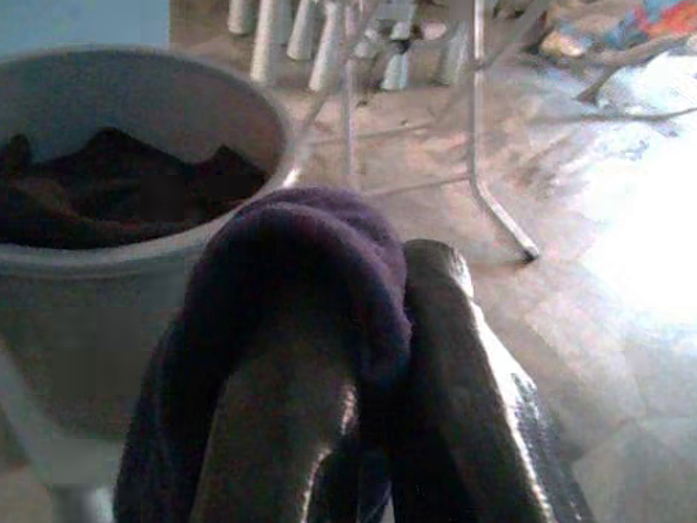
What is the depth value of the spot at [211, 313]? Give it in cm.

7.1 centimeters.

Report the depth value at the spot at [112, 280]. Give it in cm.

36.6 centimeters.

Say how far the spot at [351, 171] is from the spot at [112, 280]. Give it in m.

0.907 meters.

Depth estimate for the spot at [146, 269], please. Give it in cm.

36.4 centimeters.

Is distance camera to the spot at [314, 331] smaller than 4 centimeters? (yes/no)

No.

